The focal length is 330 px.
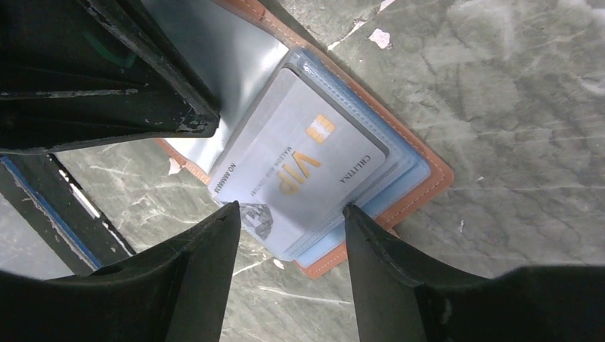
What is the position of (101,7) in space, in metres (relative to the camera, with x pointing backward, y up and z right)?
(-0.093, 0.047, -0.058)

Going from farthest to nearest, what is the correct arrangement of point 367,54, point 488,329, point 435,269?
point 367,54 > point 435,269 > point 488,329

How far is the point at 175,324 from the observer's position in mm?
76

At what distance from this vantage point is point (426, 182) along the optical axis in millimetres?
136

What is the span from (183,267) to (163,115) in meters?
0.078

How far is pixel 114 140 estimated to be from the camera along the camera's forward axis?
13.1 centimetres

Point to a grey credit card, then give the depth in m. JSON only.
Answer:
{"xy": [302, 163], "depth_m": 0.143}

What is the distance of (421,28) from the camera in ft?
0.375

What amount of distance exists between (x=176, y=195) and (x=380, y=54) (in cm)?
15.7

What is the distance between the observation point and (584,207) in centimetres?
11.9

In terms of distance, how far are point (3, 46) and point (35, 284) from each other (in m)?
0.095

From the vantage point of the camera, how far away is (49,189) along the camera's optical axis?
0.929 feet

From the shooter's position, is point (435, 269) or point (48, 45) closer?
point (435, 269)

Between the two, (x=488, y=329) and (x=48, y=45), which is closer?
(x=488, y=329)

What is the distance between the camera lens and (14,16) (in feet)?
0.308

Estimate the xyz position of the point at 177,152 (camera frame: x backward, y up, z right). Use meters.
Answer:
(-0.191, 0.011, -0.073)

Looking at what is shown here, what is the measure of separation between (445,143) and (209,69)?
0.351ft

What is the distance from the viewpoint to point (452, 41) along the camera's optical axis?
112 mm
